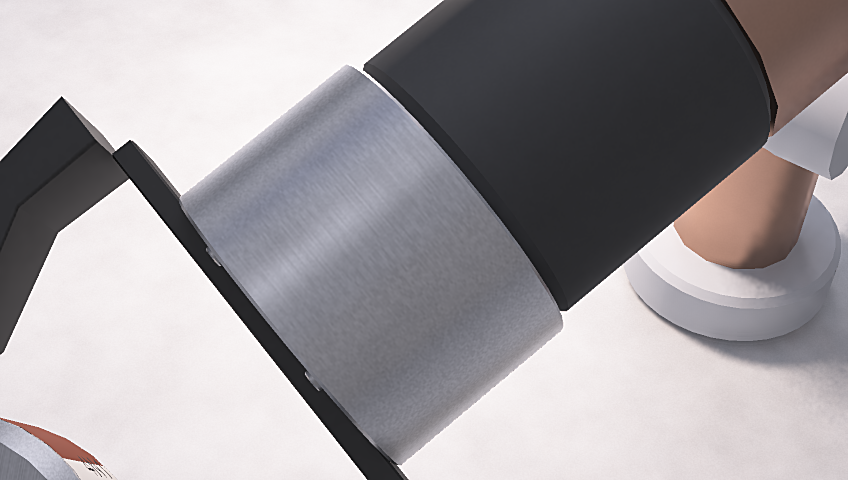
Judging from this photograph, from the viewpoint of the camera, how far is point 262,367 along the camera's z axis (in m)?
0.674

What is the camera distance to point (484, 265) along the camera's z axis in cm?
24.4

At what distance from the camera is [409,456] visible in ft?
0.876

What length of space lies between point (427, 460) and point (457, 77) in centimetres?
40.9

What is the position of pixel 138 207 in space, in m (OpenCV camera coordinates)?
(-0.174, -0.020, 0.759)

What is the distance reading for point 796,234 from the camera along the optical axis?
0.683 meters

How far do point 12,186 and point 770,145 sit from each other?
16.53 inches

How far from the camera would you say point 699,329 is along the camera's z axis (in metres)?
0.687

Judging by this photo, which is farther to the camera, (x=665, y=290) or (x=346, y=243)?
(x=665, y=290)

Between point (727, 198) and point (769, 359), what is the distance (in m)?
0.098

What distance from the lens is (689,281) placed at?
2.212ft

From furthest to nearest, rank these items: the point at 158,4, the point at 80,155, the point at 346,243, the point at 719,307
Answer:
1. the point at 158,4
2. the point at 719,307
3. the point at 80,155
4. the point at 346,243

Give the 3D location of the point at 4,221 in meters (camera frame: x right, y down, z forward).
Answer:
(-0.094, -0.004, 0.277)

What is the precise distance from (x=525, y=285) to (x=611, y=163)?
30 millimetres

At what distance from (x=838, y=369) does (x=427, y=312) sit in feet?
1.616

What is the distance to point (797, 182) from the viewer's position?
640 millimetres

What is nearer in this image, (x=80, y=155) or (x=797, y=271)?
(x=80, y=155)

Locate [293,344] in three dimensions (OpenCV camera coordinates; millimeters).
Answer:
(-25, 20, 239)

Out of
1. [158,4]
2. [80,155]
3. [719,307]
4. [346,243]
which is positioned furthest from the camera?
[158,4]

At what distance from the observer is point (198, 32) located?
0.884 metres

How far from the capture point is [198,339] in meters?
0.687

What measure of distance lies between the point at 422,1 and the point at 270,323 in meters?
0.702
